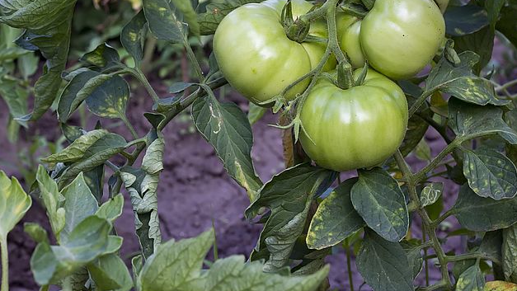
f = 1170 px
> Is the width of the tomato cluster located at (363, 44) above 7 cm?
yep
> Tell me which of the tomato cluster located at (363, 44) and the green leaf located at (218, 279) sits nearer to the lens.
The closer one is the green leaf.
